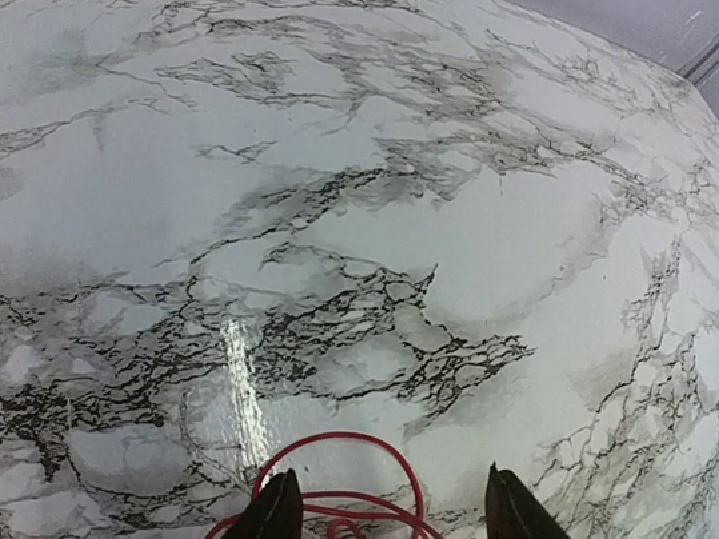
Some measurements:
[request] Can you measure pixel (487, 10) to pixel (170, 94)?
A. 43 cm B. 29 cm
[reply] B
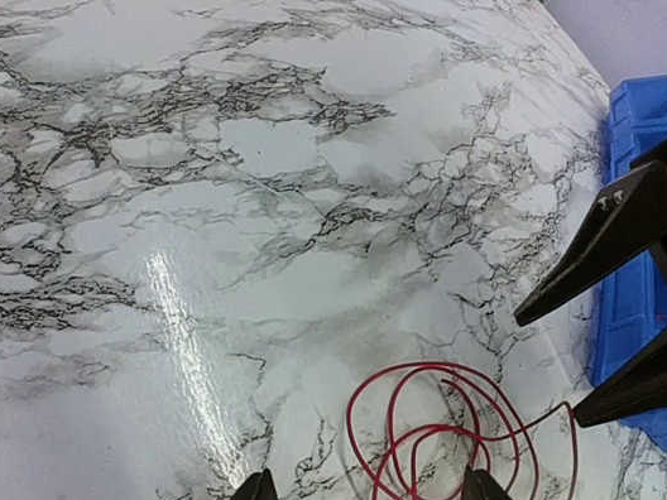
[request] Can you measure pixel (484, 299) to pixel (582, 270)?
A. 27 cm B. 7 cm C. 11 cm D. 17 cm
[reply] C
